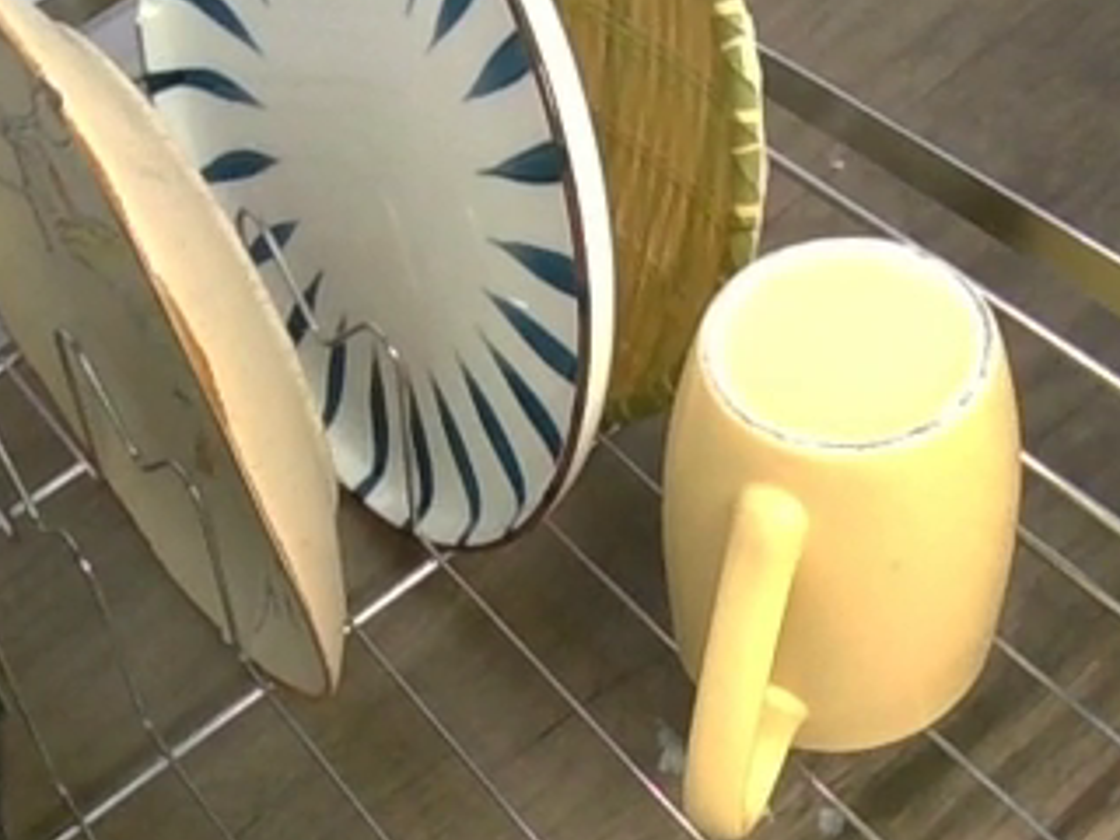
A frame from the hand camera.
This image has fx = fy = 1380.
**Question:** Starting from the centre of the picture, which direction leads away from the yellow mug seen at (841, 432), left or right?
**Answer:** left

**Question:** Which side of the image centre is crowded by the plate seen at (33, 187), right or left?
**Answer:** left

